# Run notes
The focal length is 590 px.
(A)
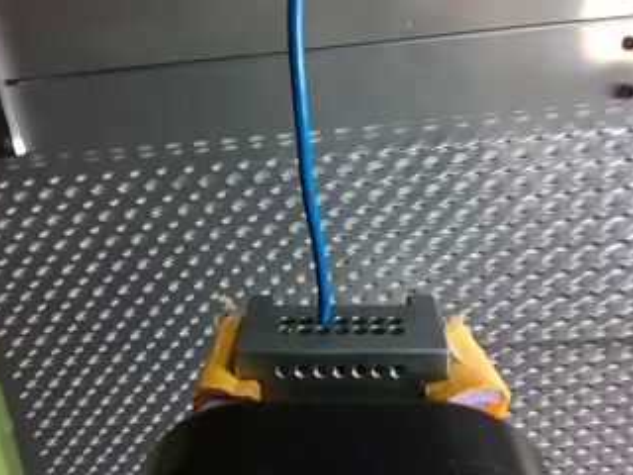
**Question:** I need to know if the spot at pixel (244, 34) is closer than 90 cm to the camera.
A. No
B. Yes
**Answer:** B.

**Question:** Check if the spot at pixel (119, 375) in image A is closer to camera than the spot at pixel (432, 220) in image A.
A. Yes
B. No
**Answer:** B.

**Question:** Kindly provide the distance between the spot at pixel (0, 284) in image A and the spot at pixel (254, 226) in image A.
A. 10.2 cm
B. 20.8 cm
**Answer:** B.

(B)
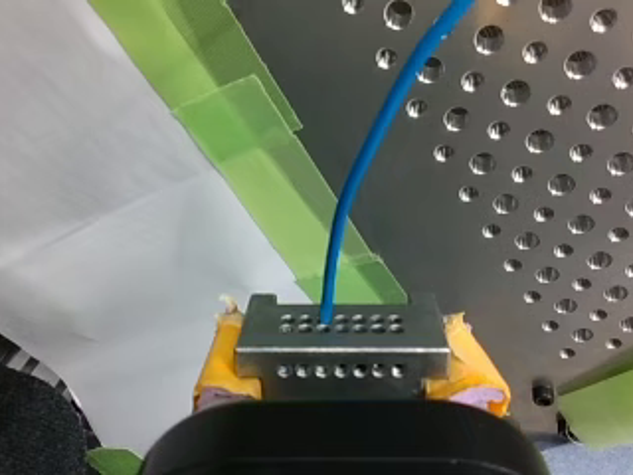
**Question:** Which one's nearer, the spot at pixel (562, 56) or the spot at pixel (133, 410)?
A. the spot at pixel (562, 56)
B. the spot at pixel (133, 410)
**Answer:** A.

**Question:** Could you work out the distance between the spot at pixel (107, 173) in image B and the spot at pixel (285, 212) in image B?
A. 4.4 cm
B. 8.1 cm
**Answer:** B.

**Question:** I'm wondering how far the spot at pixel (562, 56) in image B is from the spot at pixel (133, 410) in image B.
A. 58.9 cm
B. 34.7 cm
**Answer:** B.

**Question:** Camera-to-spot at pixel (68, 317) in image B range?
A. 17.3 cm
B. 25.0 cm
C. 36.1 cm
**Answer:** C.

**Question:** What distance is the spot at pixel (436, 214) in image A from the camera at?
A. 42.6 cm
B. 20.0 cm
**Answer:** A.

